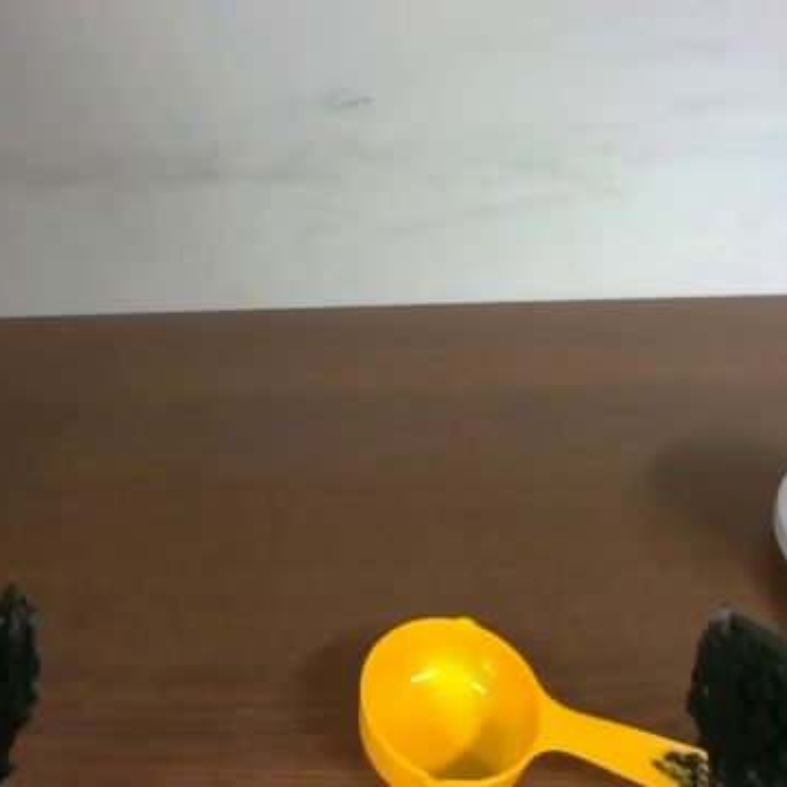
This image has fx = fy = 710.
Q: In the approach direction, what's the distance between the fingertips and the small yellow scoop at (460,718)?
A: The small yellow scoop at (460,718) is 12 centimeters ahead.
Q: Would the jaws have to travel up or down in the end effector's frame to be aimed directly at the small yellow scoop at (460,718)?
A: For pointing at the small yellow scoop at (460,718), the required vertical shift in the gripper's frame is down.
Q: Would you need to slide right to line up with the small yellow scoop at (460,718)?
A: yep
